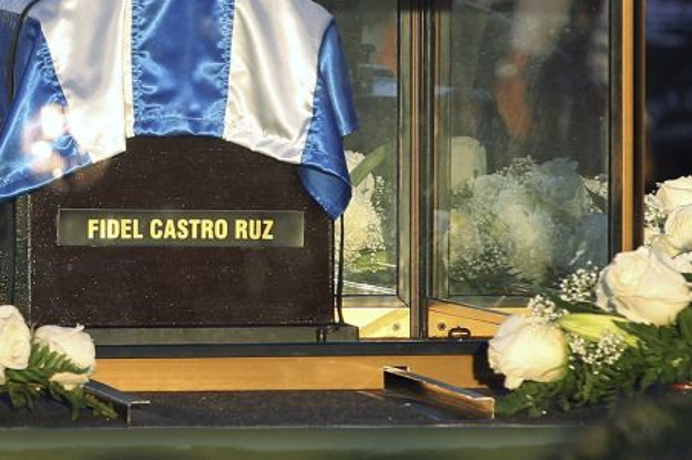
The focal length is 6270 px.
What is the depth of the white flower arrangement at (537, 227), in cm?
960.2
